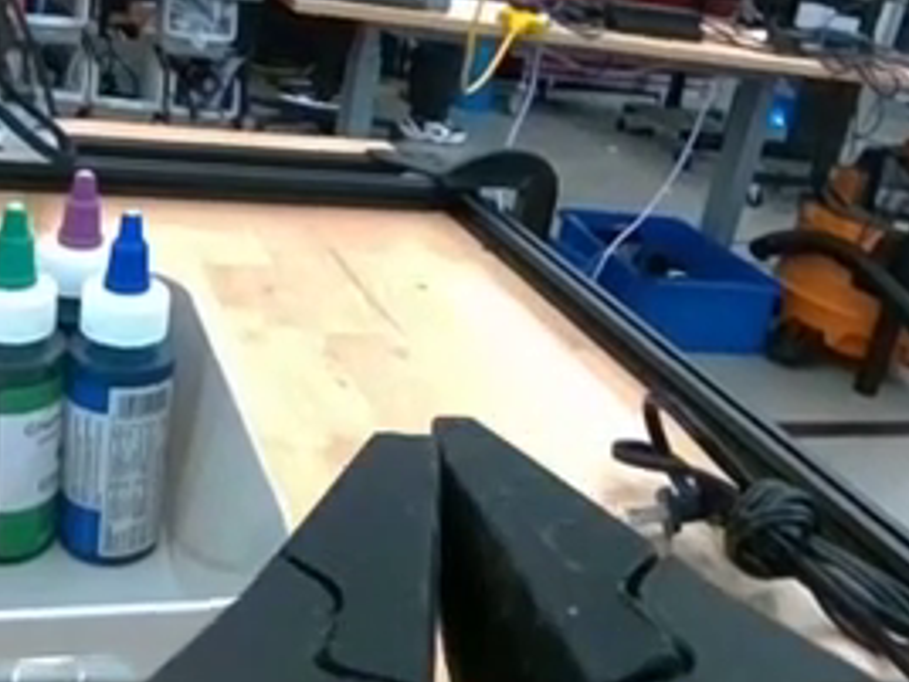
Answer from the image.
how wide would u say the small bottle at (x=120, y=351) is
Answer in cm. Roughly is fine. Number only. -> 3
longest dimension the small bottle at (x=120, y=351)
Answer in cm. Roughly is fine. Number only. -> 12
